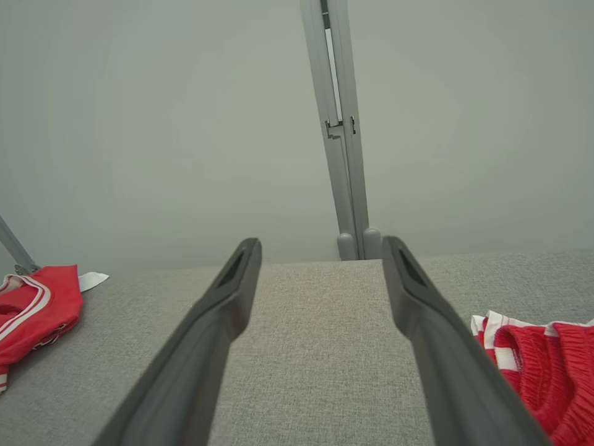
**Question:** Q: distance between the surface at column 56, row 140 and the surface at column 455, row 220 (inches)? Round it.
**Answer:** ~33 inches

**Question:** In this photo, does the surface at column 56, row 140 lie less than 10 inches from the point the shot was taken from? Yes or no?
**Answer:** no

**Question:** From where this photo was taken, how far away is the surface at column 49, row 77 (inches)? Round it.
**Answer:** ~23 inches

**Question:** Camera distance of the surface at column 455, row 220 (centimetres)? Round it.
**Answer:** ~61 centimetres

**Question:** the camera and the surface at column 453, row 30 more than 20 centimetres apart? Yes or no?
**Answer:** yes

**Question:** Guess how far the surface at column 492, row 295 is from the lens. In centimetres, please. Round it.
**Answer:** ~30 centimetres

